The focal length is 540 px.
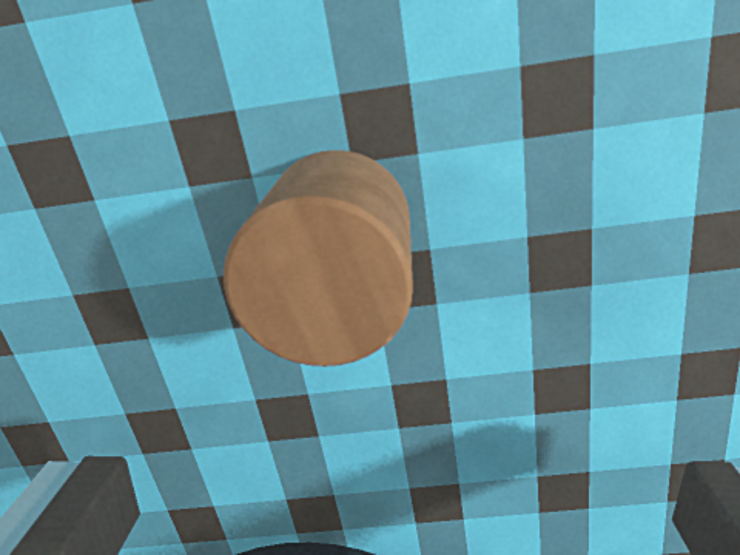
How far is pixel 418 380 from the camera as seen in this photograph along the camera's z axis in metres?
0.116

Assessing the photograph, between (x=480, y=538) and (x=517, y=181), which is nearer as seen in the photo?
(x=517, y=181)

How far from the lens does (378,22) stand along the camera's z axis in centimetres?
8.7

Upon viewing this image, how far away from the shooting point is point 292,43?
0.292ft

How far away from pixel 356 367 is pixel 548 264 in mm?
44

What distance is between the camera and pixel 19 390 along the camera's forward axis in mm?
122

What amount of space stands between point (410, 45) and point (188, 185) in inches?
1.83

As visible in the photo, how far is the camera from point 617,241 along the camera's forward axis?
0.329ft

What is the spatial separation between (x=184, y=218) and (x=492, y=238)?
0.190 feet

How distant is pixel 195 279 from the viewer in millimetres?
108

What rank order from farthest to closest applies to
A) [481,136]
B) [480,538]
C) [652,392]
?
[480,538], [652,392], [481,136]

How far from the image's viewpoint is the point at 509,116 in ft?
0.301

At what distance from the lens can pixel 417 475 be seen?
12.7cm

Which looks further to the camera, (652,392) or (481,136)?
(652,392)

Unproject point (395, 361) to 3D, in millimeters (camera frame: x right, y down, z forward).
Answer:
(5, 18, 114)

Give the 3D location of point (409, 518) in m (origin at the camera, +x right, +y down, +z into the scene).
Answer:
(0.010, 0.059, 0.134)

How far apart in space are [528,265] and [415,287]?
0.022 m

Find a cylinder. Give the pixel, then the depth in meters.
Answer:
(324, 261), 0.073 meters
